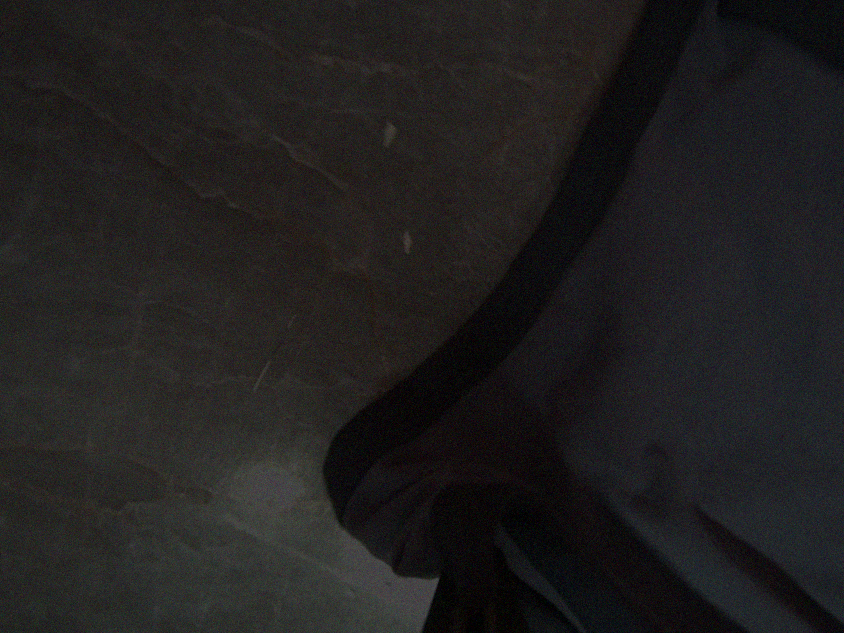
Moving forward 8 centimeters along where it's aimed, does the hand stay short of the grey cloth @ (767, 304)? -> No.
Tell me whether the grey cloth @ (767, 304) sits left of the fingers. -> No.
